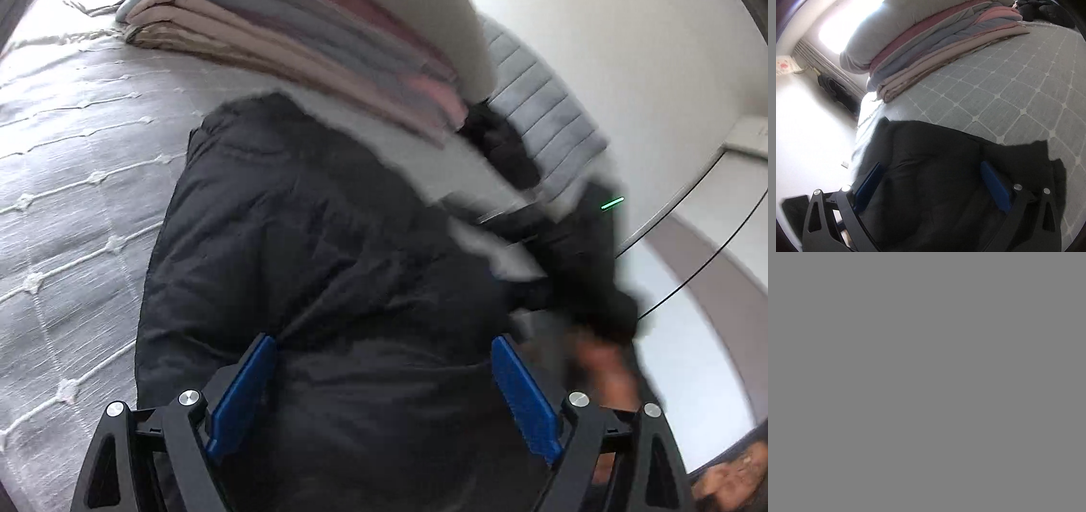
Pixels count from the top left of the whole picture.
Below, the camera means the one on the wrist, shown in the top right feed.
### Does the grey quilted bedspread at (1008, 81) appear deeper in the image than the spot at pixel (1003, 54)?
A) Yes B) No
B

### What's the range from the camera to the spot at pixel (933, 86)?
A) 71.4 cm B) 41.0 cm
B

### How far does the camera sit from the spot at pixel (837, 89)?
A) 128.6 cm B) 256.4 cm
A

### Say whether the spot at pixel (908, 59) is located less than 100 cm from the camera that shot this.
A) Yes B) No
A

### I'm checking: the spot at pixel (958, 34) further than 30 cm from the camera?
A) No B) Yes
B

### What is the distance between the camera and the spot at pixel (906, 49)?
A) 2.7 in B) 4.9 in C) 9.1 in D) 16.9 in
D

